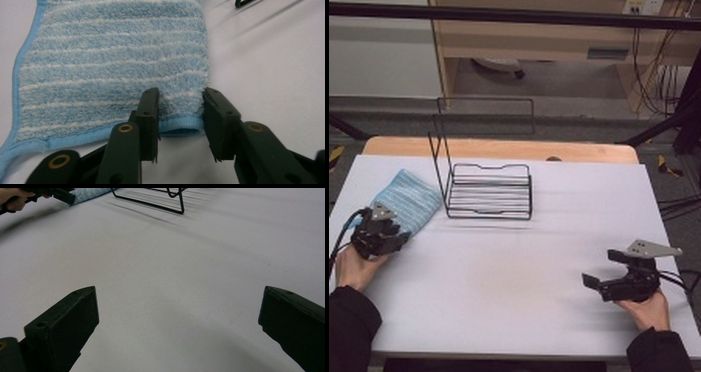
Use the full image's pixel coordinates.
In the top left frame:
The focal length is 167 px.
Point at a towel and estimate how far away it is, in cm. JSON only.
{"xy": [111, 65], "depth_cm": 10.5}
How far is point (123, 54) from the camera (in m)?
0.108
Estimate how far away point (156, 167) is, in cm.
10.6
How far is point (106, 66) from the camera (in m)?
0.105
